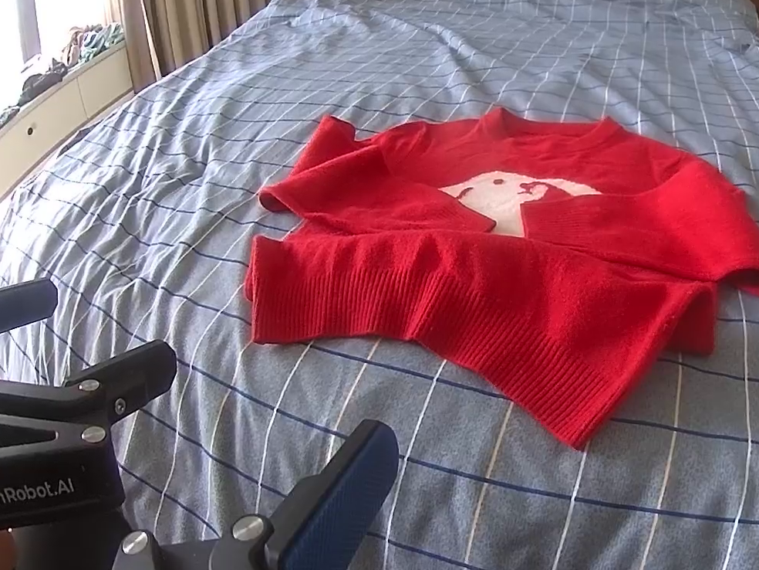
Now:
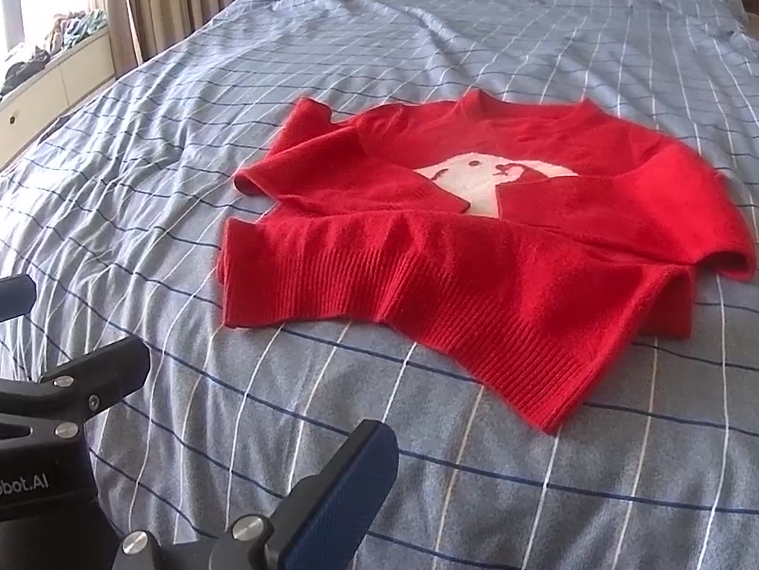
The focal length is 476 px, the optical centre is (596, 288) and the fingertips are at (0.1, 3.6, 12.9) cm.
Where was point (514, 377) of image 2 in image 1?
[543, 394]
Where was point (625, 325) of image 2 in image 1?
[651, 343]
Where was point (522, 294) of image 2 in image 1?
[549, 313]
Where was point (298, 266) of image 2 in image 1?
[327, 285]
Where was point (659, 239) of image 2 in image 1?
[681, 256]
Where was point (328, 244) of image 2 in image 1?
[356, 263]
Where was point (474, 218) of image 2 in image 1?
[501, 238]
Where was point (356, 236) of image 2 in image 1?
[385, 256]
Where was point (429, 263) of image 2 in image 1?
[457, 283]
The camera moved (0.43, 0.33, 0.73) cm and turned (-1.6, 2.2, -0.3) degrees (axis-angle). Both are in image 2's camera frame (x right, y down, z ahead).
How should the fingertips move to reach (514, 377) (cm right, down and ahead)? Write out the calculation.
Match in image 1: (543, 394)
Lens distortion: small
Corrected for the turn = (543, 394) rotated by (1.6, -2.2, 0.3) degrees = (524, 380)
Shift in x = 524 - 514 = 10 px
Pixels from centre = 524 - 596 = -72 px
Depth = (focal length * move right - pixels from centre * move ahead) / shift = (476 * 0.43 - (-72) * 0.73) / 10 = (204.68 - (-52.56)) / 10 = 257.24 / 10 = 25.7 cm
Right of the camera = (x - centre x) * depth / focal length = (514 - 596) * 25.7 / 476 = -4.4 cm
Down from the camera = (y - centre y) * depth / focal length = (377 - 288) * 25.7 / 476 = 4.8 cm
Offset = (right, down, depth) - fingertips = (-4.4, 4.8, 25.7) - (0.1, 3.6, 12.9) = (-4.5, 1.2, 12.8) cm
Would the fingertips close on that exact spot? no
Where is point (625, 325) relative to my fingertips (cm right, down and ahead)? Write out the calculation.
Match in image 1: (651, 343)
Lens distortion: small
Corrected for the turn = (651, 343) rotated by (1.6, -2.2, 0.3) degrees = (632, 330)
Shift in x = 632 - 625 = 7 px, too small to triangulate
Estimated depth: about 27.1 cm
Right of the camera = (x - centre x) * depth / focal length = (625 - 596) * 27.1 / 476 = 1.7 cm
Down from the camera = (y - centre y) * depth / focal length = (325 - 288) * 27.1 / 476 = 2.1 cm
Offset = (right, down, depth) - fingertips = (1.7, 2.1, 27.1) - (0.1, 3.6, 12.9) = (1.6, -1.5, 14.2) cm
Would the fingertips close on that exact spot? no
